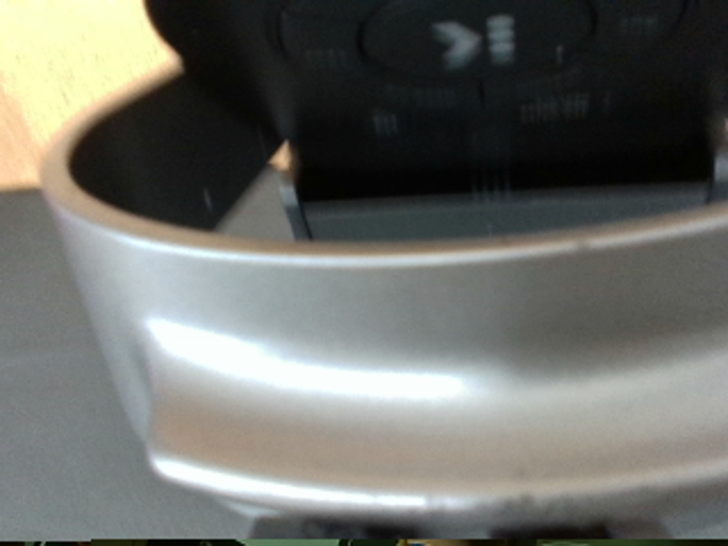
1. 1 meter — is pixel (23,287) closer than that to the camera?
yes
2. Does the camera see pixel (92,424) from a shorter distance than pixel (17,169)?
yes
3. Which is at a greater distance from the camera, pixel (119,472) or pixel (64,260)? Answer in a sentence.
Pixel (64,260) is the more distant one.
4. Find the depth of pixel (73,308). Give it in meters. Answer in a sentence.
Pixel (73,308) sits about 0.513 meters away.
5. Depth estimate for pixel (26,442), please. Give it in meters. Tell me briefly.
Around 0.433 meters.
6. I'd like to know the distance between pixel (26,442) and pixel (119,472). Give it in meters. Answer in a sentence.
They're about 0.072 meters apart.
